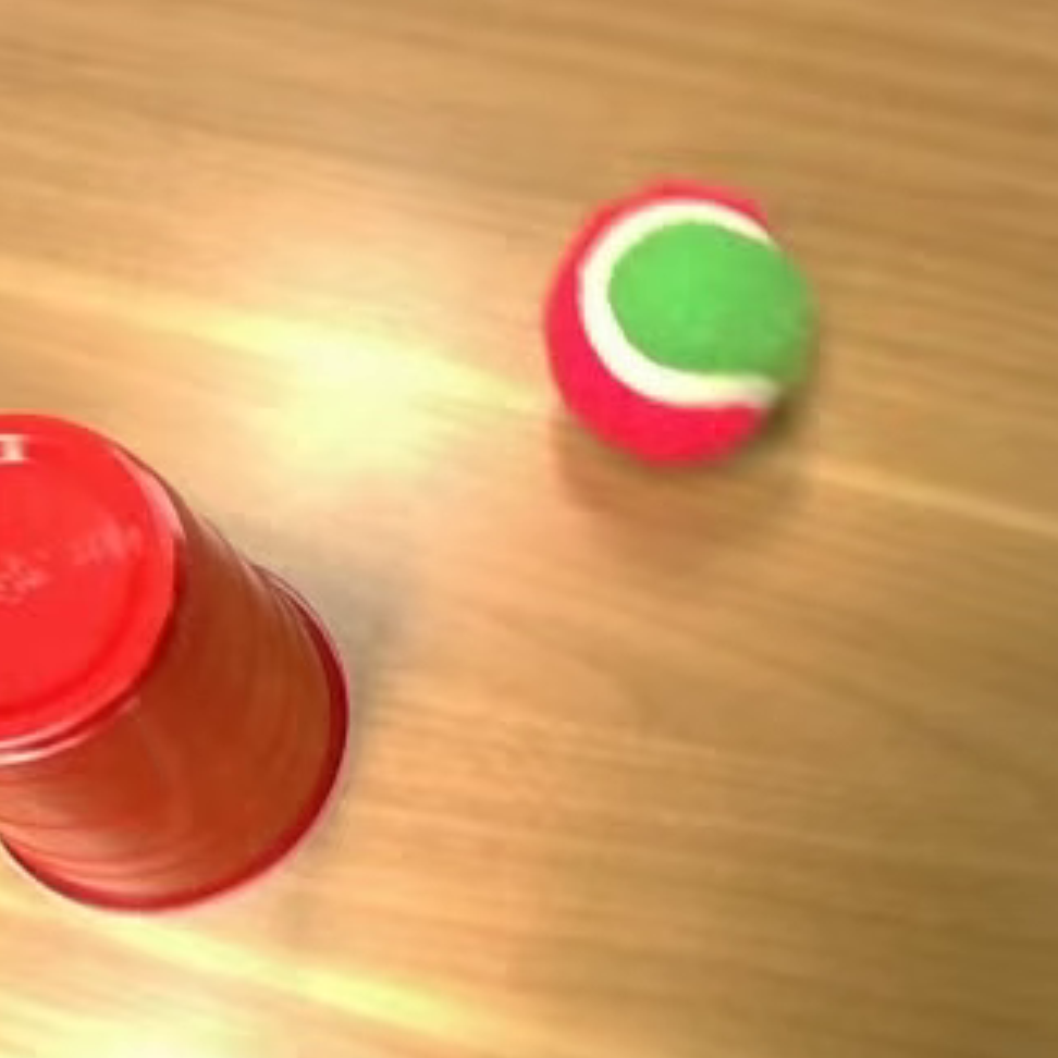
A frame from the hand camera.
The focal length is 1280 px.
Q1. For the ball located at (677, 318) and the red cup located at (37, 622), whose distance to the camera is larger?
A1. the ball

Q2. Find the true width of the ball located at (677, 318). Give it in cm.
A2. 6.3 centimeters

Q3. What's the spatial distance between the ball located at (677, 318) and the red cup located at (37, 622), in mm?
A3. 160 millimeters

